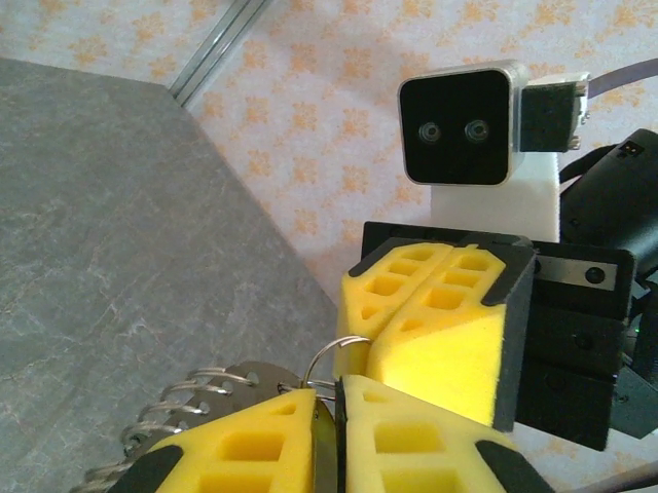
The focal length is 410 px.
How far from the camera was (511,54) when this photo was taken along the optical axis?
57.4 cm

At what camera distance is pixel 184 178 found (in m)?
0.61

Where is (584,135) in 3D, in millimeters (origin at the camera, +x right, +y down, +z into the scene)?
(368, -159, 566)

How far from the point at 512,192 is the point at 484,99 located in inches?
1.72

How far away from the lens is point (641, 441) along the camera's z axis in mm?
626

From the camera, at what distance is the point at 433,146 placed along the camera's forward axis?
0.506 feet

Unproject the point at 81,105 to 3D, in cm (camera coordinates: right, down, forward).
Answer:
(-32.6, -19.1, 53.8)

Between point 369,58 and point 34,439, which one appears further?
point 369,58

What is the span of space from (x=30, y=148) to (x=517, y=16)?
25.28 inches

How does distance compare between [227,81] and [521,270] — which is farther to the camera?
[227,81]

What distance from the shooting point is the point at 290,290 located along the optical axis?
645mm

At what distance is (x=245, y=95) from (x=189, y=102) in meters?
0.12

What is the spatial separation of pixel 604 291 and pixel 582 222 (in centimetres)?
7.2

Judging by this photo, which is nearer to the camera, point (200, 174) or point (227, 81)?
point (200, 174)

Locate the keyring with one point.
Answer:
[336,357]

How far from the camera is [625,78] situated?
0.546 feet

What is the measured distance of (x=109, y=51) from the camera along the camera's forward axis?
588mm

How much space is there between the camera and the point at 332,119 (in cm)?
68.9
